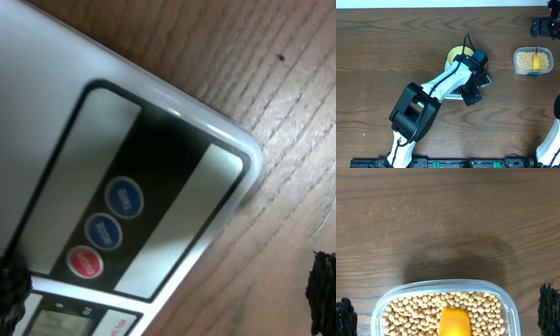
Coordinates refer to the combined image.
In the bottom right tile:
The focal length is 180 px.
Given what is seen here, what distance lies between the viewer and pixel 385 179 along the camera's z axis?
26.1 centimetres

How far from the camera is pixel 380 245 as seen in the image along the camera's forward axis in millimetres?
268

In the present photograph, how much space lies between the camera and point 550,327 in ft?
0.259

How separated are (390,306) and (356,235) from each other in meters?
0.125

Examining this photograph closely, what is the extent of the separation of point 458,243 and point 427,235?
0.155 ft

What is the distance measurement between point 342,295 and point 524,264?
274 millimetres

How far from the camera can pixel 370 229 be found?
26.7 centimetres

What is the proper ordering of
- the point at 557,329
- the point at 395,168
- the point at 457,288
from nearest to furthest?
the point at 557,329 < the point at 457,288 < the point at 395,168

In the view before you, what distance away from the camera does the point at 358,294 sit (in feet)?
0.898

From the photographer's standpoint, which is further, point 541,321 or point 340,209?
point 340,209

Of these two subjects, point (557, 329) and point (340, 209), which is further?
point (340, 209)

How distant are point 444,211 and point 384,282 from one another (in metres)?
0.138

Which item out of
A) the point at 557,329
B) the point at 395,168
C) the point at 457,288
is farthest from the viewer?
the point at 395,168

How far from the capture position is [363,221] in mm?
266

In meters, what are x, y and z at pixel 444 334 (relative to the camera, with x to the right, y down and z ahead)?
(-0.004, 0.085, 0.192)

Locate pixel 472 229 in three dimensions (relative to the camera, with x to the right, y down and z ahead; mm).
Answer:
(35, -32, 264)

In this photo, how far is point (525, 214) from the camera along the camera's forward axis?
0.261 metres

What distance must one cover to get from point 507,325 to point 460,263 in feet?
0.328

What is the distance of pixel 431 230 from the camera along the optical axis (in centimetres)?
26.5

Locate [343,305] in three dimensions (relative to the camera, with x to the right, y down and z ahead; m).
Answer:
(-0.051, 0.026, 0.087)

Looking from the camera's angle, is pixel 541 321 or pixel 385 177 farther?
pixel 385 177

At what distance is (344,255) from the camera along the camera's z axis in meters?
0.270

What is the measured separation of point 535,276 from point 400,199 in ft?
0.730
